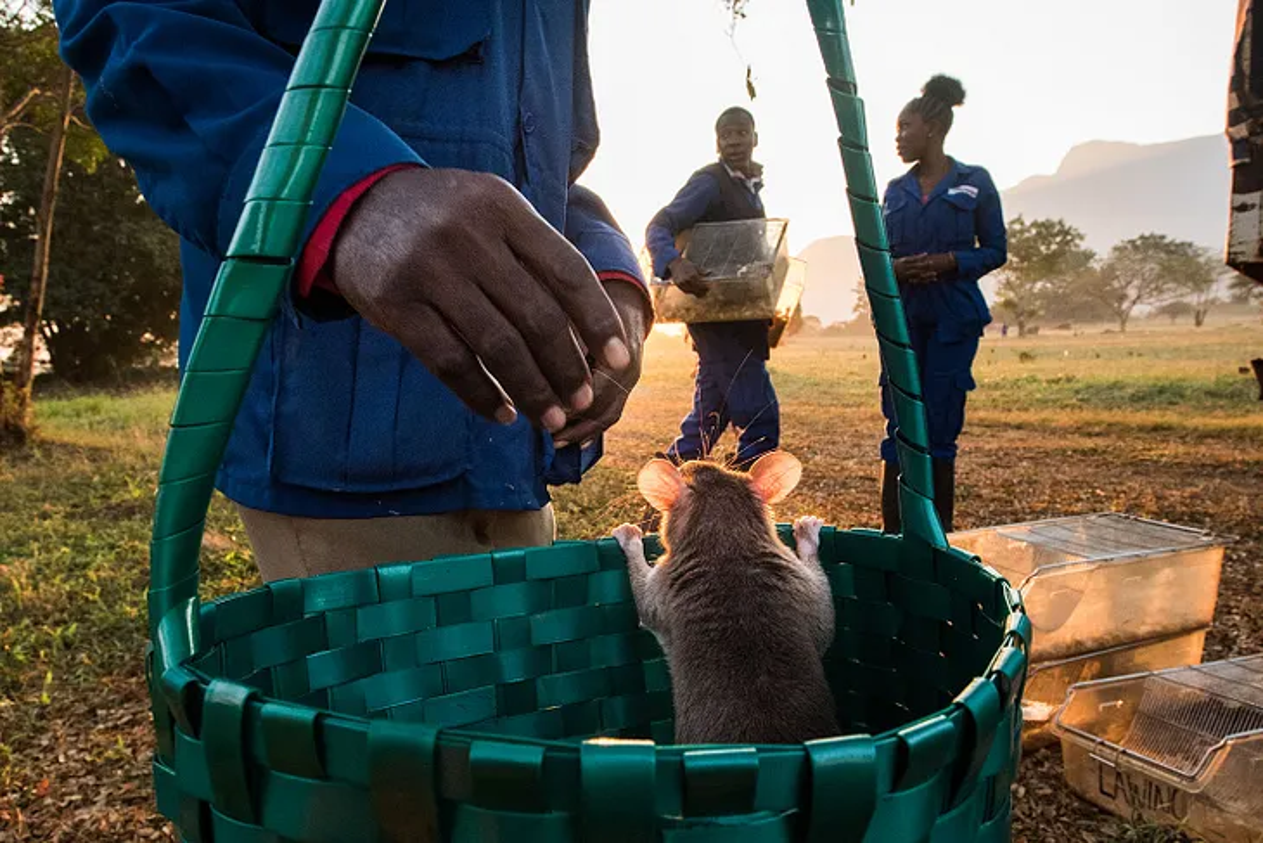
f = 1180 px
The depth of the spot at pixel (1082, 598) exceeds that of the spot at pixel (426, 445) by 1.2 m.
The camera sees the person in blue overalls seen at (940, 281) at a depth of 4.0 m.
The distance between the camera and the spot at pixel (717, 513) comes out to 1.6 m.
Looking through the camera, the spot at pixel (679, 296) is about 4.2 m away.
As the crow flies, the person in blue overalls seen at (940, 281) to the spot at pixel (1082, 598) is 1.6 m.
